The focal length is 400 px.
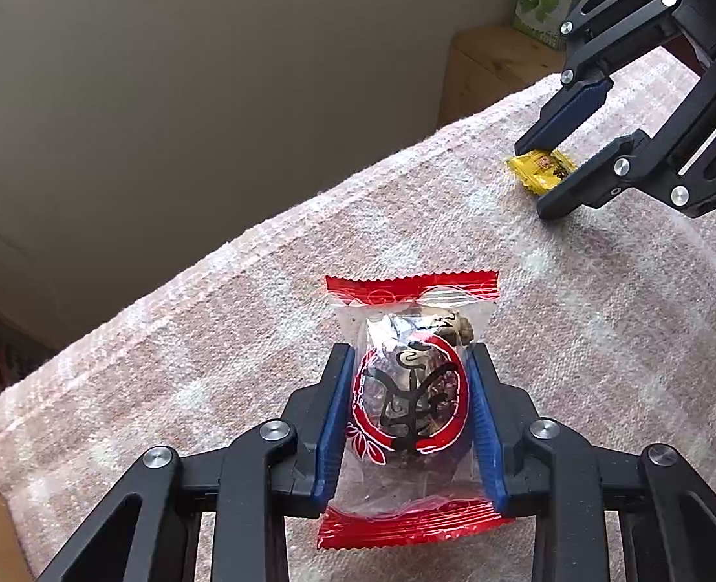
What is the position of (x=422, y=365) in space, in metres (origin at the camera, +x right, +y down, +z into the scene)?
(0.016, 0.019, 0.100)

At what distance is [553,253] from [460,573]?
0.134 m

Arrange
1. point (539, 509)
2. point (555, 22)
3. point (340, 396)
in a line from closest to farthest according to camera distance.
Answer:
point (539, 509) < point (340, 396) < point (555, 22)

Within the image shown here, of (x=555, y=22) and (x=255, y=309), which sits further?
(x=555, y=22)

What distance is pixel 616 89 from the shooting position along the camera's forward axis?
0.677 ft

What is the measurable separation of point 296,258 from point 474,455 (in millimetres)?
102

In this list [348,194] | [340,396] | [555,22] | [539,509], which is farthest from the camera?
[555,22]

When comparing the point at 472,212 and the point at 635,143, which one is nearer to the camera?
the point at 635,143

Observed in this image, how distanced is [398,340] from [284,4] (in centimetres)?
50.4

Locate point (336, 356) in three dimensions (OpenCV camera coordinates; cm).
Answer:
(-0.6, 1.9, 11.4)

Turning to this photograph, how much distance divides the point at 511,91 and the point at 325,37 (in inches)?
14.10

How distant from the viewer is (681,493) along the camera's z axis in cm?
4.9

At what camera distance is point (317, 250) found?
0.525 feet

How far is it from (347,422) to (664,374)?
0.441 feet

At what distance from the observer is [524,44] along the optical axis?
62.8cm

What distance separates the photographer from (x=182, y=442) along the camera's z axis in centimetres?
12.9

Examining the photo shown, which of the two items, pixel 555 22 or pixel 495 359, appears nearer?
pixel 495 359

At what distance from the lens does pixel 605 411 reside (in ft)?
0.415

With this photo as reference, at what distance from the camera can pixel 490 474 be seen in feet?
0.239

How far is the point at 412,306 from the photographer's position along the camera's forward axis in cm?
11.6

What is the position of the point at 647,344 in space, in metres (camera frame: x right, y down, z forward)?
(0.122, 0.026, 0.136)

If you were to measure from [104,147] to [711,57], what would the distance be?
0.576 m

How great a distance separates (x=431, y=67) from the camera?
26.34 inches
